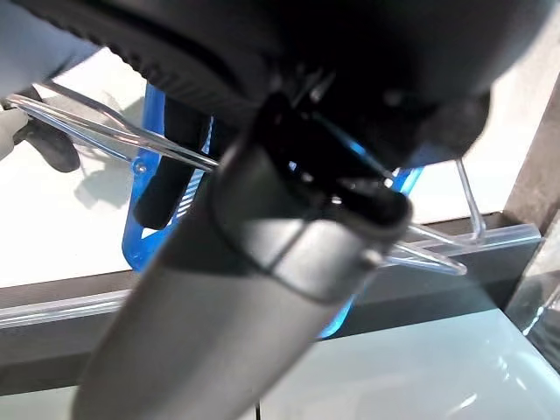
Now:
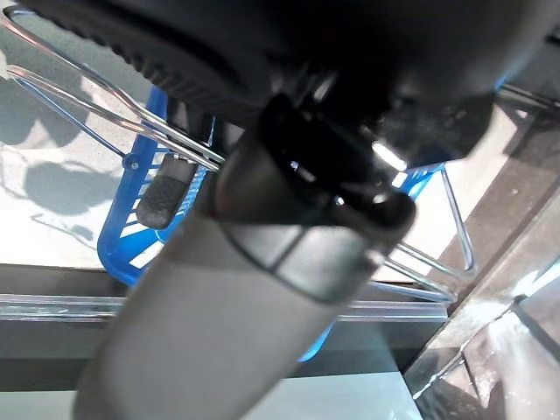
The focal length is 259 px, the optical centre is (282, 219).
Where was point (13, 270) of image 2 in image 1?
[125, 273]
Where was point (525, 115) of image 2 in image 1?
out of view
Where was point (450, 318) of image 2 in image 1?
[544, 236]
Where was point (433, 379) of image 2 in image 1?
[540, 311]
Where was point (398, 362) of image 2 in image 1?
[495, 298]
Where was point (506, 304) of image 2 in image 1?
out of view
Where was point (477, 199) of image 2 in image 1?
[544, 96]
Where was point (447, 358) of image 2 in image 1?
[551, 285]
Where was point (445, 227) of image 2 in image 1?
[515, 137]
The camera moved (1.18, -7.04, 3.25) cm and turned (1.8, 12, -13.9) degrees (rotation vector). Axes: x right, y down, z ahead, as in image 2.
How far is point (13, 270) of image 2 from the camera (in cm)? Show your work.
Same point in image 1: (125, 273)
Lens distortion: too large to triangulate
Depth by eye ≈ 54.0 cm
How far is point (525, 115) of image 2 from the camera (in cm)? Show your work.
Same point in image 1: out of view, so can't triangulate
Depth by eye ≈ 52.5 cm
